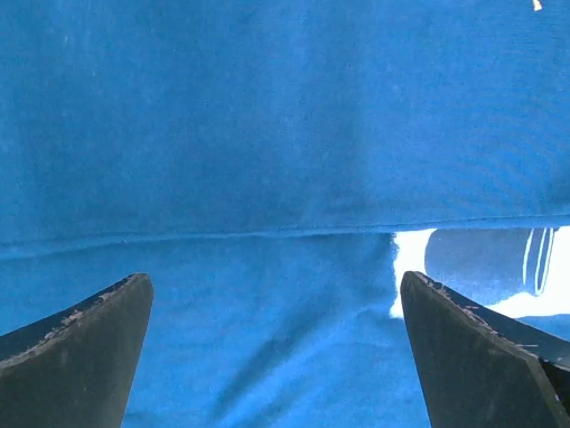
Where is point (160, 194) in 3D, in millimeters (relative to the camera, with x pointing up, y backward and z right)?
(9, -197, -57)

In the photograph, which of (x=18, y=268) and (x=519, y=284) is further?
(x=519, y=284)

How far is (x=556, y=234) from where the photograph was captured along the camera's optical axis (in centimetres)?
24.2

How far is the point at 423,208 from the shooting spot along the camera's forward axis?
220 mm

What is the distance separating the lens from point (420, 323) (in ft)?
0.427

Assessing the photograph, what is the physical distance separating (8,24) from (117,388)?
0.157m

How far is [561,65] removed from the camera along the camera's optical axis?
22.1cm

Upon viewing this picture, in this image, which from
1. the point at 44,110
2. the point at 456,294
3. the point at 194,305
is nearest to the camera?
the point at 456,294

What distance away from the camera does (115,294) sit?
118 mm

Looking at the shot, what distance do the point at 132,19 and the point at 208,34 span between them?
32 millimetres

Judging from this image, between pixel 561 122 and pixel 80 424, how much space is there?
0.816 feet

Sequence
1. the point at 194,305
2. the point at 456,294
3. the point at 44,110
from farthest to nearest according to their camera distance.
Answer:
the point at 194,305, the point at 44,110, the point at 456,294

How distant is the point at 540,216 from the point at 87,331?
228 mm

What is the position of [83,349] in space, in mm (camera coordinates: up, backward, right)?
(-30, -96, -46)

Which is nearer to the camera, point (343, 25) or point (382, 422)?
point (343, 25)

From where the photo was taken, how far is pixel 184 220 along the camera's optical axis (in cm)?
20.0

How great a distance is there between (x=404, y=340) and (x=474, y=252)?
6.0 centimetres

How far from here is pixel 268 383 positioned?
22.4cm

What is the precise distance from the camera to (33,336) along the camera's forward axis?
0.088m

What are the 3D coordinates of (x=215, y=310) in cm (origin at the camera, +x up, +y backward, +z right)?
(-4.7, -21.4, -3.4)

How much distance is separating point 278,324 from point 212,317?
0.109 ft

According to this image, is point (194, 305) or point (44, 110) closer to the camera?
point (44, 110)

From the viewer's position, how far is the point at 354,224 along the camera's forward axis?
0.697ft
